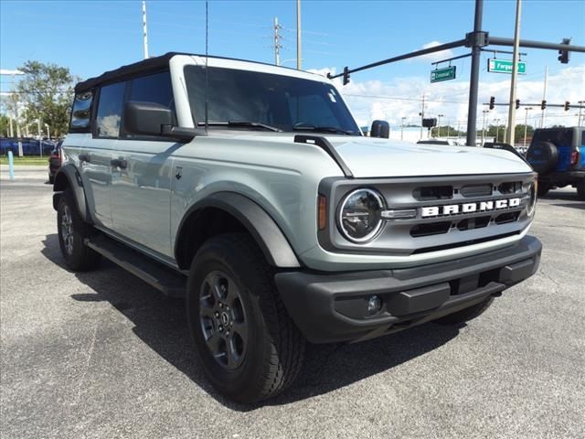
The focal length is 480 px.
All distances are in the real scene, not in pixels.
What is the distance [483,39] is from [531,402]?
14532 mm

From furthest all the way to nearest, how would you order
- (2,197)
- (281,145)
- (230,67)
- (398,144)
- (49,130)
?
(49,130)
(2,197)
(230,67)
(398,144)
(281,145)

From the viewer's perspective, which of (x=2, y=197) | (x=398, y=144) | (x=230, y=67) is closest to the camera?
(x=398, y=144)

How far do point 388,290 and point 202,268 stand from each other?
1.14 metres

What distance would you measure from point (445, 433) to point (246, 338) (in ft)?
3.60

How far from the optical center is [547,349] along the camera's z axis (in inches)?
133

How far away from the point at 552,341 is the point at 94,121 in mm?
4592

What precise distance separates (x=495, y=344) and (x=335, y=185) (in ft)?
6.99

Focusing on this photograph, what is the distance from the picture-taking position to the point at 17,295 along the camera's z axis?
14.9ft

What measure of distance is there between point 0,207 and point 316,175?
10860 mm

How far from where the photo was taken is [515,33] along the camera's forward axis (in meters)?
20.4

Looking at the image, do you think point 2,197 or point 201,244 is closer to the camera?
point 201,244

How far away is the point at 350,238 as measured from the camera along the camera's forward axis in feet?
7.08

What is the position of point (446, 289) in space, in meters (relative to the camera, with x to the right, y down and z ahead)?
(0.74, 0.34, 2.31)

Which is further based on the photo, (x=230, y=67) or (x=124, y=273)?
(x=124, y=273)

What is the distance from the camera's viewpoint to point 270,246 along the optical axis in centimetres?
226

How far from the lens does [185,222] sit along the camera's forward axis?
295cm

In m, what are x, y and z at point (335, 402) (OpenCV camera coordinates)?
(0.24, 1.02, 2.67)

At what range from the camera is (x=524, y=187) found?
303 cm

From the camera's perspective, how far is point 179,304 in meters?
4.29

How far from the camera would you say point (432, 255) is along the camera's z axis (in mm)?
2377

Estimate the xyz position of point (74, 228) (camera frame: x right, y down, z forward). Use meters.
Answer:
(-2.30, 0.09, 5.08)

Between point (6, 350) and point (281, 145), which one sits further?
point (6, 350)
